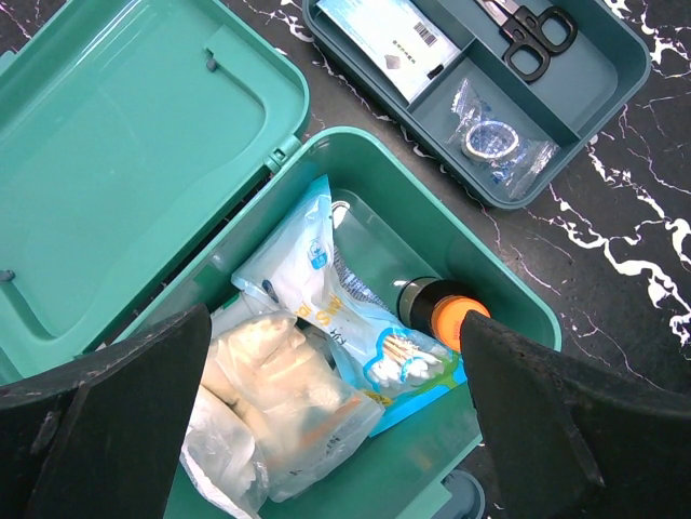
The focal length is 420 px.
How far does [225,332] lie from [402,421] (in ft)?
0.421

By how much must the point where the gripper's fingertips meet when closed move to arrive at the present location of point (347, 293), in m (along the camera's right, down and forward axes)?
(0.008, 0.001, 0.117)

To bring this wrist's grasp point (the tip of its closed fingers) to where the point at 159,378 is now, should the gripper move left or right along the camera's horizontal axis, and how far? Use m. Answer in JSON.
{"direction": "left", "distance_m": 0.044}

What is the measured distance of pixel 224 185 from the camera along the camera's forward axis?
0.212 metres

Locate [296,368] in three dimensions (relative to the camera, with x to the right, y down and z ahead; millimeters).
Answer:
(-25, 63, 253)

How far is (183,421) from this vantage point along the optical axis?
126 mm

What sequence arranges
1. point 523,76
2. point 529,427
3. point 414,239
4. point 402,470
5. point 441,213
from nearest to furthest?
1. point 529,427
2. point 441,213
3. point 402,470
4. point 414,239
5. point 523,76

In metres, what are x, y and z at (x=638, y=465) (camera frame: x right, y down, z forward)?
(0.043, 0.029, 0.060)

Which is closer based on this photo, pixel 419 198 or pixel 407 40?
pixel 419 198

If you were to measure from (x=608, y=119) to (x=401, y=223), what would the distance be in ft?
0.542

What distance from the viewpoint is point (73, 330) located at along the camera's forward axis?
21.7 cm

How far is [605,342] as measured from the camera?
1.056ft

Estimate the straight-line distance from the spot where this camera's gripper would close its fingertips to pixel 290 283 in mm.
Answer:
96

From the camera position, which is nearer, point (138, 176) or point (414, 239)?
point (138, 176)

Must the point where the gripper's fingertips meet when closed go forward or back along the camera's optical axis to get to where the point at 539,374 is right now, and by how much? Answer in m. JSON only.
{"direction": "back", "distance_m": 0.059}

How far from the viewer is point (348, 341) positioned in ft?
0.784

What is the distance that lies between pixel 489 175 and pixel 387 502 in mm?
225

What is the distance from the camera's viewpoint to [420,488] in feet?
0.656

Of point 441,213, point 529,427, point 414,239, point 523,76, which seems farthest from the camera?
point 523,76

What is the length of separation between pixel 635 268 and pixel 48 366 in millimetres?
395

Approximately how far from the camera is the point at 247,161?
213mm

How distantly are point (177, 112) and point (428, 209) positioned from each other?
5.90 inches

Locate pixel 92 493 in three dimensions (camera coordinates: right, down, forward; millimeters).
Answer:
(-47, 44, 80)

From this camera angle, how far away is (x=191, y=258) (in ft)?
0.717

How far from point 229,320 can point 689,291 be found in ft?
1.129

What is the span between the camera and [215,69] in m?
0.236

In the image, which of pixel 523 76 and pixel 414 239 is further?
pixel 523 76
